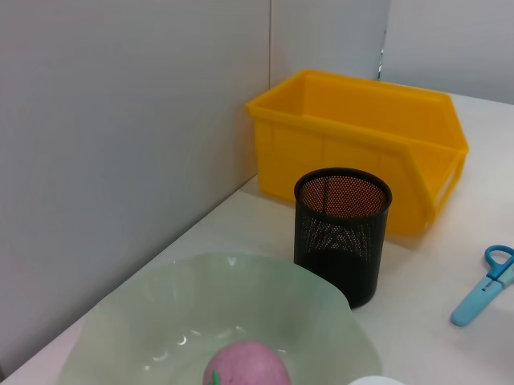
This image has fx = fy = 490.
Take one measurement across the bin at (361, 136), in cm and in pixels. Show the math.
Real span ≈ 24.4 cm
Edges: (253, 135), (461, 172)
Apparent span = √((461 − 253)² + (172 − 135)²) = 211 px
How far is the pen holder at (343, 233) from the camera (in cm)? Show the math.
Real span ≈ 7.6 cm
Edges: (295, 228), (382, 244)
Apparent span = √((382 − 295)² + (244 − 228)²) = 88 px
Depth = focal length × real span ÷ apparent span = 490 × 7.6 ÷ 88 = 42.3 cm
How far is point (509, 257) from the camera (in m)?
0.501
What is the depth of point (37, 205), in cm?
37.7
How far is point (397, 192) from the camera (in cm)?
49.4
